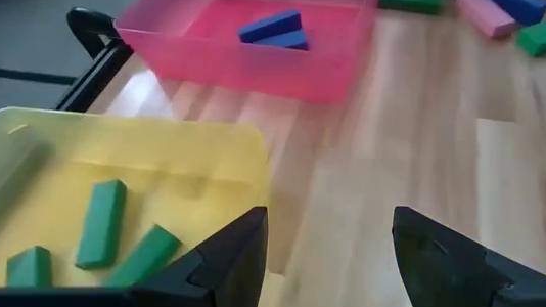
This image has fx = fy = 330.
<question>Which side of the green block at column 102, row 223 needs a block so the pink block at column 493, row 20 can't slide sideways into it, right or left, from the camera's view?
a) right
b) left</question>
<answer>a</answer>
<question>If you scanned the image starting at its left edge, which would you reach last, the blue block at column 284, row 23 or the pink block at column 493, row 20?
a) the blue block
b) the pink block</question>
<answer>b</answer>
